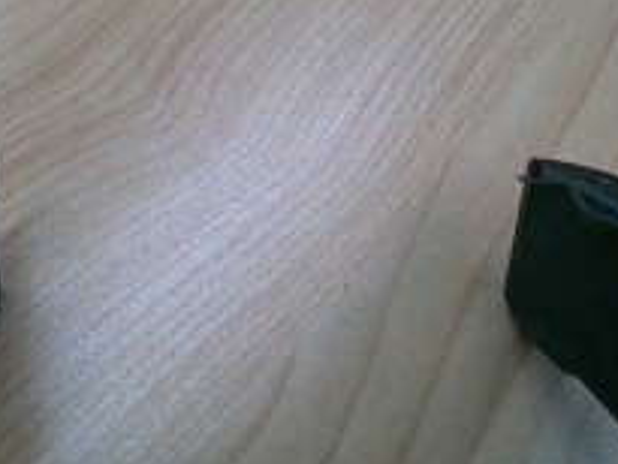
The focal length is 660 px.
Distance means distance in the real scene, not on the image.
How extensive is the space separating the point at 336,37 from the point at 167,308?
6.0 cm

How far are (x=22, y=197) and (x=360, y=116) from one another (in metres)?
0.060

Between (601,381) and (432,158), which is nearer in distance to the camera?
(601,381)

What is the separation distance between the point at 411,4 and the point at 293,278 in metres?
0.061

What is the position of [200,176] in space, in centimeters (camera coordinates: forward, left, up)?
(10.8, 1.8, 0.9)

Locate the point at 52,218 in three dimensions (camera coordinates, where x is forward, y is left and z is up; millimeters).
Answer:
(101, 41, 2)

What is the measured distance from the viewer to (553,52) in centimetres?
13.0

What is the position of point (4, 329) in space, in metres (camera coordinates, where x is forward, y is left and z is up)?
(0.093, 0.046, -0.015)

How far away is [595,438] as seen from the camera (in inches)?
4.02

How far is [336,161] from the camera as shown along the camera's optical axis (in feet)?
0.371

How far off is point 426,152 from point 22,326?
72 mm

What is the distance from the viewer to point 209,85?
0.115 metres

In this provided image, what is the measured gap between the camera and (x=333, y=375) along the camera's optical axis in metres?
0.099

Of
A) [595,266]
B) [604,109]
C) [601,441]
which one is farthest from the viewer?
[604,109]

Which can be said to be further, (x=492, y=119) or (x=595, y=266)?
(x=492, y=119)

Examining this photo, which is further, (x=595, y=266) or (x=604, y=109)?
(x=604, y=109)

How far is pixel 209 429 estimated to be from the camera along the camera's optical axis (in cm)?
9.3

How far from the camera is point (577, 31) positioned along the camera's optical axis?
0.132 metres

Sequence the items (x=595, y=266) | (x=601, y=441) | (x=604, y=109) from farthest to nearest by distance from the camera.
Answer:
(x=604, y=109) → (x=601, y=441) → (x=595, y=266)

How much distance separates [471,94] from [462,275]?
3.5 cm

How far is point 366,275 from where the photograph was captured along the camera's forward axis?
0.347 feet

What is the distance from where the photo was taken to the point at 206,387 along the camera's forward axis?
3.75 inches

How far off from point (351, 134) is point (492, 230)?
0.091 feet
